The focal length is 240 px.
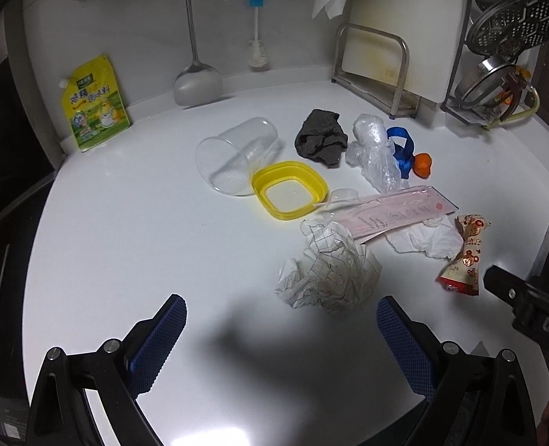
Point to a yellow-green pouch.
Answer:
[96,103]

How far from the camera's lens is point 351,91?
1.547 ft

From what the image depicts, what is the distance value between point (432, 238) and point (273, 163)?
0.678 feet

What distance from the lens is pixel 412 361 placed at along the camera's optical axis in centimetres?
6.7

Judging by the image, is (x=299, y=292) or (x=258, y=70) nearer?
(x=299, y=292)

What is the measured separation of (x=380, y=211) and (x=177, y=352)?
0.746 feet

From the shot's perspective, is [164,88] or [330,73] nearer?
[164,88]

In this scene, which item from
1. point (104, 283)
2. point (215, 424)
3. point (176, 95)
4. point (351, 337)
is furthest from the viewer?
point (176, 95)

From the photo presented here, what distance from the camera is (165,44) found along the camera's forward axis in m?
0.325

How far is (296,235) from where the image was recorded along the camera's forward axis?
0.225 metres

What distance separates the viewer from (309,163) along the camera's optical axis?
0.293 m

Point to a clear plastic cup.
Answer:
(235, 153)

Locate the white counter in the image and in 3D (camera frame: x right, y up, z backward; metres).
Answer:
(127, 242), at (-0.159, -0.020, -0.221)

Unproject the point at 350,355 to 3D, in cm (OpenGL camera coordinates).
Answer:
(5.8, -10.1, -15.4)

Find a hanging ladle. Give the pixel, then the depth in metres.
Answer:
[197, 80], 0.356 metres

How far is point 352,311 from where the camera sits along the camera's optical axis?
0.176 meters

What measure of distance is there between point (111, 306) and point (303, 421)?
19.3 cm

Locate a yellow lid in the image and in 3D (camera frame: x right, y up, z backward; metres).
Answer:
(290,188), at (0.017, 0.038, -0.263)

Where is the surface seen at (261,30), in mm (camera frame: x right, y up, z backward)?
(-30, 403, -373)

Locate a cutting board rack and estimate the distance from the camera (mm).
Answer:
[404, 68], 305 mm

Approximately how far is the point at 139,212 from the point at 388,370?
297mm

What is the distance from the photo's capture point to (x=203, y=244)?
0.219 meters

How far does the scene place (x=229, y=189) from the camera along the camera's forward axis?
265 mm
